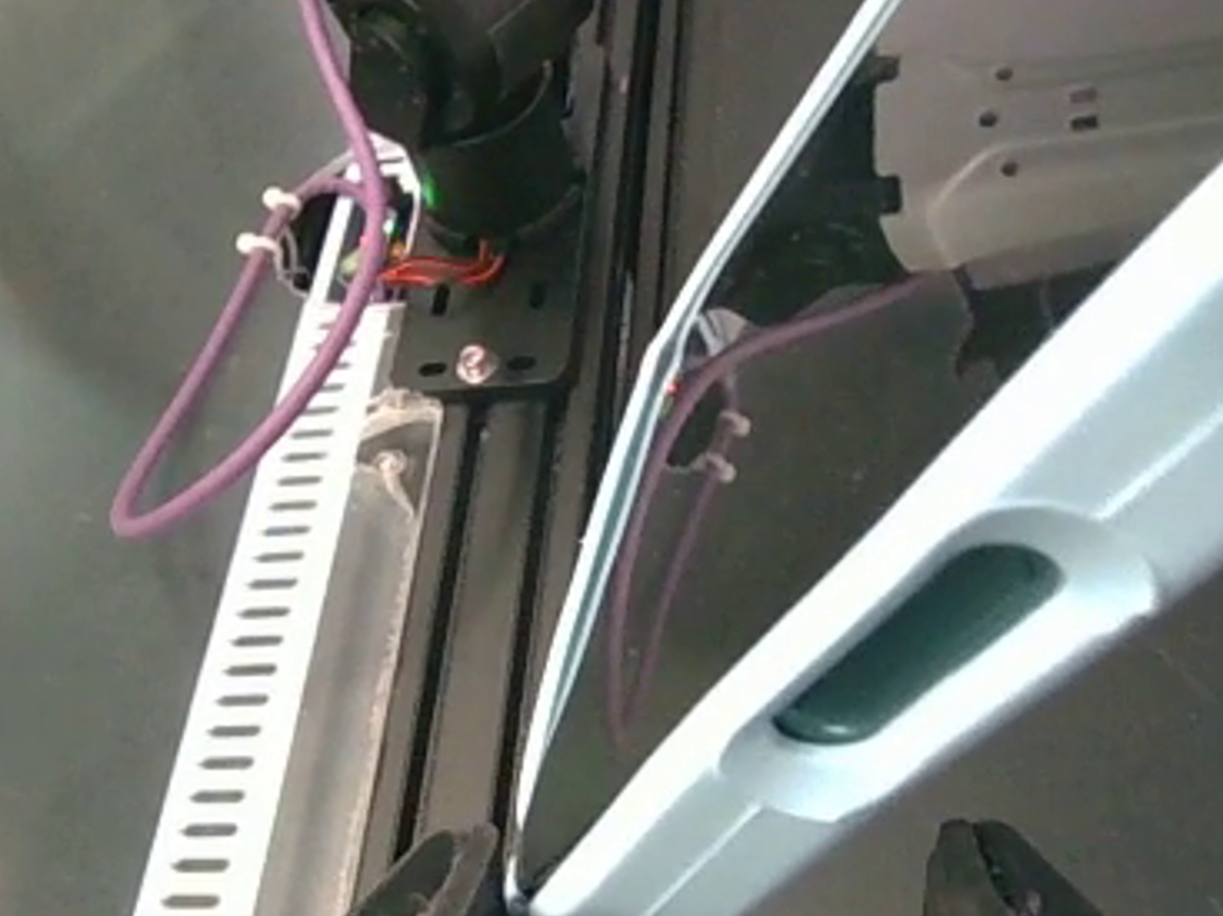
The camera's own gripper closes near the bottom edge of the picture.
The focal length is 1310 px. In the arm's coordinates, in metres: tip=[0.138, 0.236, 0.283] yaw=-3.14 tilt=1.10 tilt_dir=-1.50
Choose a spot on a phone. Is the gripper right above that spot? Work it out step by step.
Phone: at (1111, 334)
Going straight down, the gripper lands at: (717, 894)
Offset right in the picture ~ 0.023 m
Offset up in the picture ~ 0.005 m
Picture right, in the arm's axes = (cos(yaw), sin(yaw)) = (cos(-3.14), sin(-3.14)) = (-1.000, -0.002)
Picture up, in the arm's axes = (-sin(yaw), cos(yaw)) = (0.002, -1.000)
Move = offset right * picture right + offset up * picture up = 0.023 * (-1.000, -0.002) + 0.005 * (0.002, -1.000) = (-0.023, -0.005) m
Target = tip + move = (0.138, 0.236) + (-0.023, -0.005) = (0.115, 0.231) m
Length of the move = sqrt((-0.023)**2 + (-0.005)**2) = 0.024 m
Lined up (within 0.02 m)? 0.024 >= 0.02, so no
